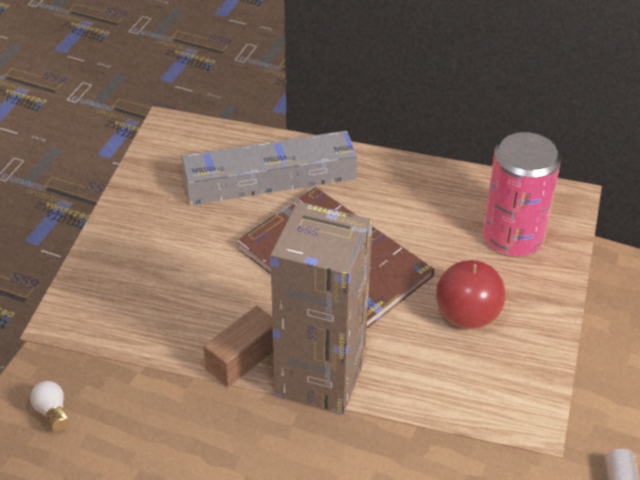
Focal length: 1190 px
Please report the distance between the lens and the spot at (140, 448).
1.09 m
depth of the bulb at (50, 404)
1.09 m
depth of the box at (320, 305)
1.02 m
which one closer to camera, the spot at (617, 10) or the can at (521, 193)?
the can at (521, 193)
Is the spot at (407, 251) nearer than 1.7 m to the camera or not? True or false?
true
